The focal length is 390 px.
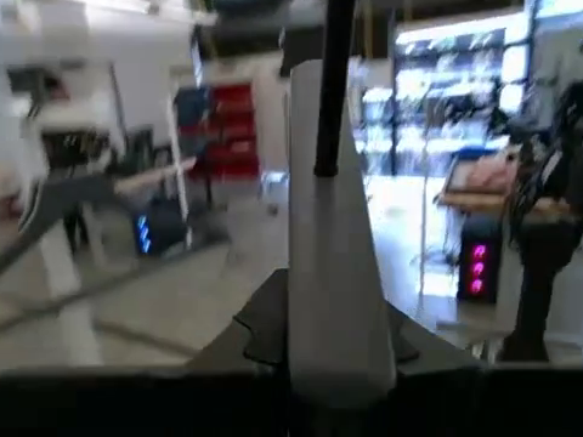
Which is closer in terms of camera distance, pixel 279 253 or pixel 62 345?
pixel 62 345

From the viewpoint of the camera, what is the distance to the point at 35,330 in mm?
2786

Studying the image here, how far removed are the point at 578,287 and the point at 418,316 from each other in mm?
1132

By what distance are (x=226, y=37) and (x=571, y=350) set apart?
159.63 inches

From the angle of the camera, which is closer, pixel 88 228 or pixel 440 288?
pixel 440 288

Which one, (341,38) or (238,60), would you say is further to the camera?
(238,60)

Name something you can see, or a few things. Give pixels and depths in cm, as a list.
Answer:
- grey bar (335, 243): 7.7 cm

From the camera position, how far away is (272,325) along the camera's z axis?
2.80 inches

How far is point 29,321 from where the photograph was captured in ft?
9.543

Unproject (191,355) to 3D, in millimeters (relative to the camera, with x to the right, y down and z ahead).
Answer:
(-623, 847, 2399)

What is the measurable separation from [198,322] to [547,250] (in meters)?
2.492

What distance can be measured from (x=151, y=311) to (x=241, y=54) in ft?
9.547

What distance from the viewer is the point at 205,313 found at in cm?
285.7

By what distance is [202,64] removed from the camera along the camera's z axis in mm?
4287

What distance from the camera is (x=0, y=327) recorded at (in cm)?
283.9

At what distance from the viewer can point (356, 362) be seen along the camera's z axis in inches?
2.42

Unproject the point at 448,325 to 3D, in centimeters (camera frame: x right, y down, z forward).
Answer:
(97.8, 67.1, 248.3)

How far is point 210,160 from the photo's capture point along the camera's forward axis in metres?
4.510
